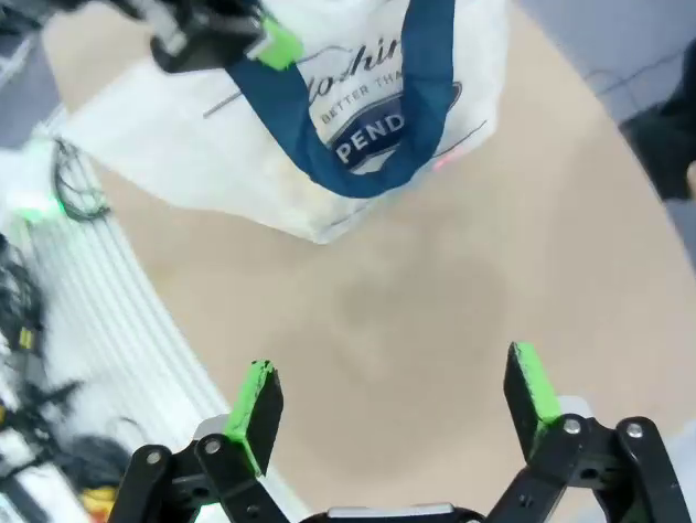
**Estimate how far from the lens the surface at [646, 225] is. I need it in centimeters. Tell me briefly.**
Approximately 40.6 cm.

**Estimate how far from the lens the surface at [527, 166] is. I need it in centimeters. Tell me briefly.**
Approximately 42.4 cm.

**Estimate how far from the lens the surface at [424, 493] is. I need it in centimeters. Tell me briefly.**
Approximately 45.2 cm.

